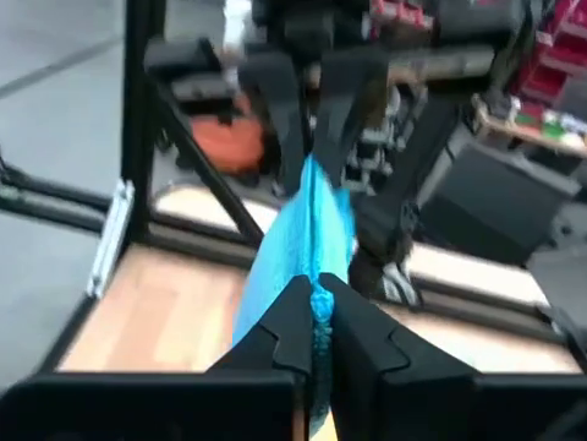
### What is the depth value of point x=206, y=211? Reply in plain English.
The camera is separated from point x=206, y=211 by 66.3 centimeters.

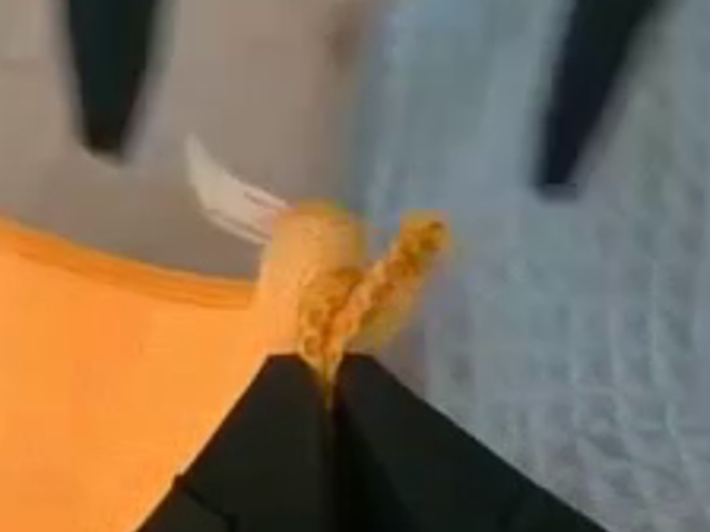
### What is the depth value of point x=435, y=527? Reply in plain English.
The camera is separated from point x=435, y=527 by 7.1 centimeters.

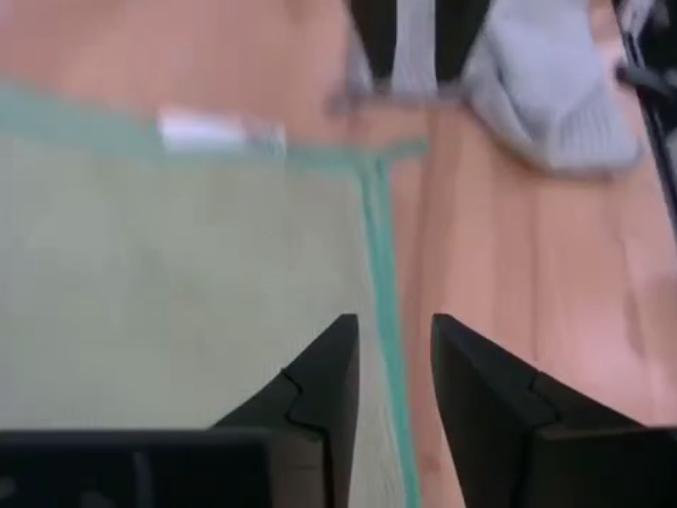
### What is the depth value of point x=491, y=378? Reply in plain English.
The camera is separated from point x=491, y=378 by 7.1 centimeters.

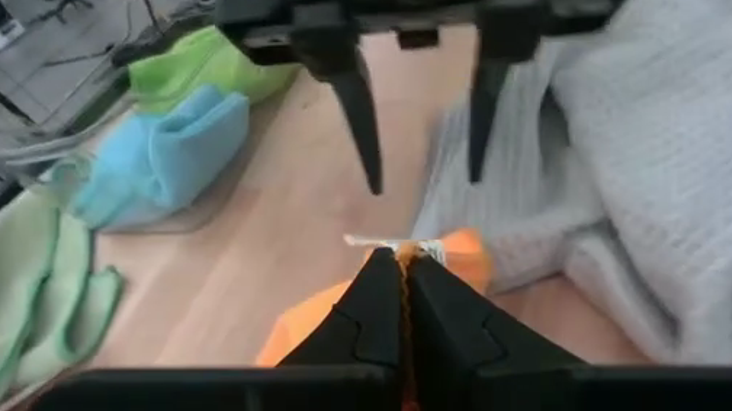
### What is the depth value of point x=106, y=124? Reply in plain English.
The camera is separated from point x=106, y=124 by 54.7 centimeters.

